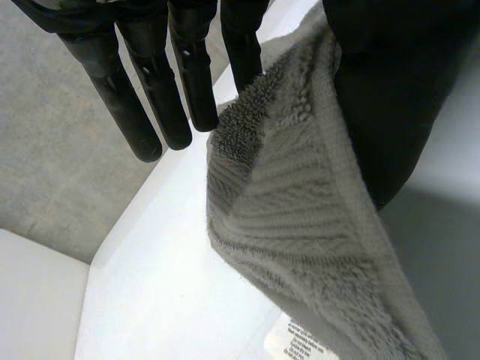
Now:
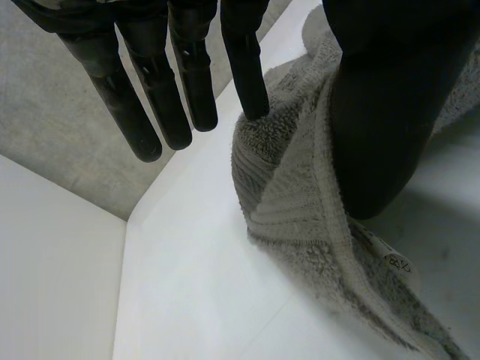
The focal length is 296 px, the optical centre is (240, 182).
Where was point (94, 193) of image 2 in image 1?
[53, 237]
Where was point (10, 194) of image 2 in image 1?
out of view
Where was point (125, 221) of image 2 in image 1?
[88, 264]
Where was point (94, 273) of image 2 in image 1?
[46, 330]
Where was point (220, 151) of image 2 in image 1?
[178, 192]
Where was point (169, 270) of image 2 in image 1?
[123, 325]
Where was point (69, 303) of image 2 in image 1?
out of view
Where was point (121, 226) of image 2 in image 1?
[82, 269]
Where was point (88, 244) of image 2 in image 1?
[42, 296]
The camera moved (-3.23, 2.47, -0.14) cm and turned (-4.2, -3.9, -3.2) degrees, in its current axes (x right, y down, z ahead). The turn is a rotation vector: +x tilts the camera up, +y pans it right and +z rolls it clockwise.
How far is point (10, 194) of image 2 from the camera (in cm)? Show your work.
In image 1: out of view, so can't triangulate
Depth by eye ≈ 48.4 cm
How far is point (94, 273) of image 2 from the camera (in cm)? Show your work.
In image 1: (46, 330)
Lens distortion: small
With the camera's turn undone = (46, 330) rotated by (4.2, 3.9, 3.2) degrees = (72, 289)
Disparity in x = 72 - 94 = -22 px
Pixels from centre = 72 - 240 = -168 px
Depth = (focal length × move right - pixels from centre × move ahead) / disparity = (296 × (-3.23) - (-168) × (-0.14)) / (-22) = (-956.08 - 23.52) / (-22) = -979.6 / (-22) = 44.5 cm
